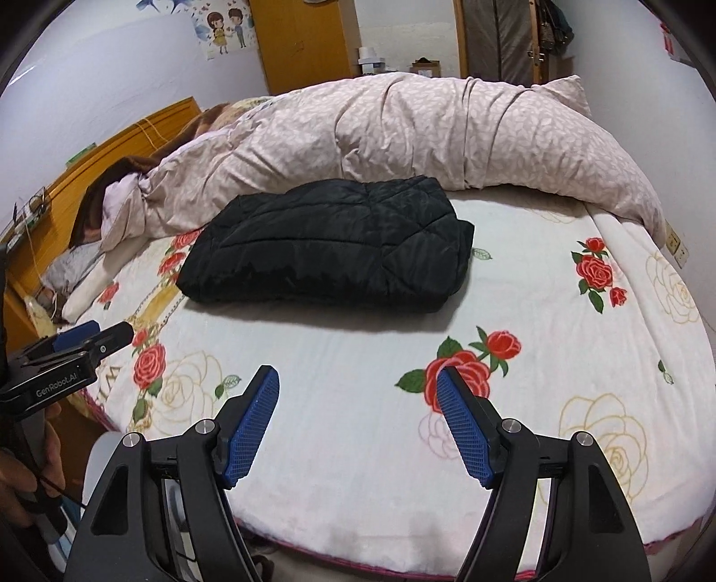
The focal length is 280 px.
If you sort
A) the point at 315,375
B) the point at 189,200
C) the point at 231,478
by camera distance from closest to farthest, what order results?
1. the point at 231,478
2. the point at 315,375
3. the point at 189,200

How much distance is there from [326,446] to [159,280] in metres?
0.595

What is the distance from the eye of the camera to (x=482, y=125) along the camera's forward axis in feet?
1.522

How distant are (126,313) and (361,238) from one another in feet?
2.004

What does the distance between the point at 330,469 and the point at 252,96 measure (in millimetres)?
2600

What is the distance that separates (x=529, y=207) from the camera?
0.525m

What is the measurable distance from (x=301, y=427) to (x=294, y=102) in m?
0.804

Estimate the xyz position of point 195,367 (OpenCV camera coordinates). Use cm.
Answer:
(-26.3, 10.9, 38.8)

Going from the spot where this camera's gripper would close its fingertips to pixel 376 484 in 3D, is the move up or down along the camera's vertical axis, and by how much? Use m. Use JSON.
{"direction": "down", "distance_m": 0.165}

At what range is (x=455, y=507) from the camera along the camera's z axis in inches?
8.65

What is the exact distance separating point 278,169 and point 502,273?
55.7 centimetres

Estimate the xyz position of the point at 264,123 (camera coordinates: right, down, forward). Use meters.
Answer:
(-0.266, -0.513, 0.646)

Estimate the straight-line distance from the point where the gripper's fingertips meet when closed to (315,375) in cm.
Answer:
24.4

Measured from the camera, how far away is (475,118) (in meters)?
0.466

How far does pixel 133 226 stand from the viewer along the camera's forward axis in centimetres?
63.7

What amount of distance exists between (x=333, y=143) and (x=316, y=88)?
0.271 m

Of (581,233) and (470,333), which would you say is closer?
(470,333)

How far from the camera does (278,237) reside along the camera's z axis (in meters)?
0.395

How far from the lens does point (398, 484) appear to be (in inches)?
9.88

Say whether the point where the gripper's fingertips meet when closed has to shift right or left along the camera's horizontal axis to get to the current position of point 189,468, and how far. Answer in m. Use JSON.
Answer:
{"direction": "left", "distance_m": 0.049}

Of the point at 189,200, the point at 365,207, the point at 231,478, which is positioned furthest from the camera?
the point at 189,200

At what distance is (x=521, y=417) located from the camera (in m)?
0.267

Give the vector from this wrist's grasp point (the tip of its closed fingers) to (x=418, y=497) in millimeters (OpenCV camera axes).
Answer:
(66, 175, 108)

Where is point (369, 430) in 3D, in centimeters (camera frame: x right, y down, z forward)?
(1.5, 15.2, 29.9)

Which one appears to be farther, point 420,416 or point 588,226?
point 588,226

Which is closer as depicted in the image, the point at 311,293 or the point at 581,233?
the point at 311,293

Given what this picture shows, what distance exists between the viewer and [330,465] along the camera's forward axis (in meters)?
0.276
